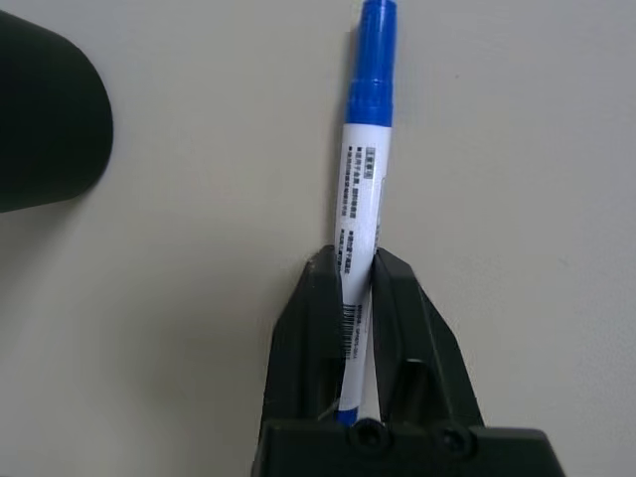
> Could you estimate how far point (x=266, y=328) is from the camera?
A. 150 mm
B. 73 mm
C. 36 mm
A
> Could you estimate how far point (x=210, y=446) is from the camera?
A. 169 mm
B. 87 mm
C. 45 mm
A
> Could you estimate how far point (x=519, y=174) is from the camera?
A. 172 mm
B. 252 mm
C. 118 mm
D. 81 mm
C
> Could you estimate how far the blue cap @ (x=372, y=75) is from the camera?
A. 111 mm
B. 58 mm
A
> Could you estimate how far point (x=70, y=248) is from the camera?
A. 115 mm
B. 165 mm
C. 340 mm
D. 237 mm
B
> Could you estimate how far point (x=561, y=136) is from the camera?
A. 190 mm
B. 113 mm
B
